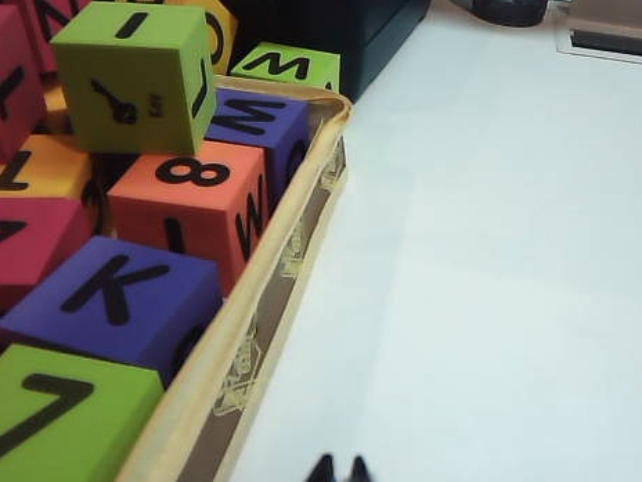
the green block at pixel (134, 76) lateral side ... left
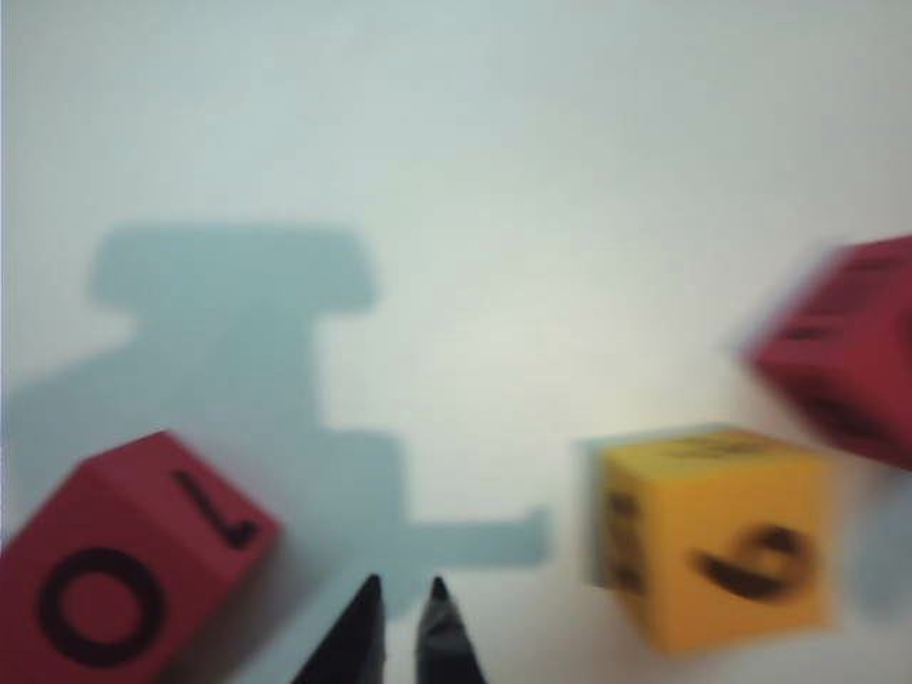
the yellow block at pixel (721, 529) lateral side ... right
